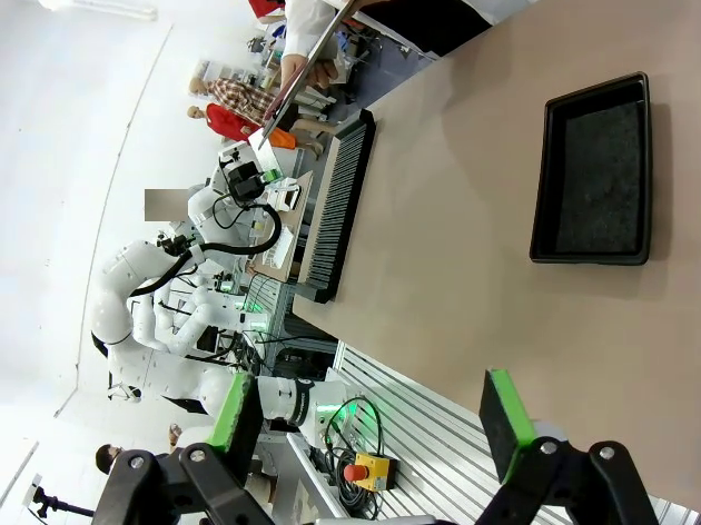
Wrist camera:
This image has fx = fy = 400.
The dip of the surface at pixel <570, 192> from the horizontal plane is 1 degree.
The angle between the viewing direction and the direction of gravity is 67 degrees.
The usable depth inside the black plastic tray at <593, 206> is 2.0 cm.
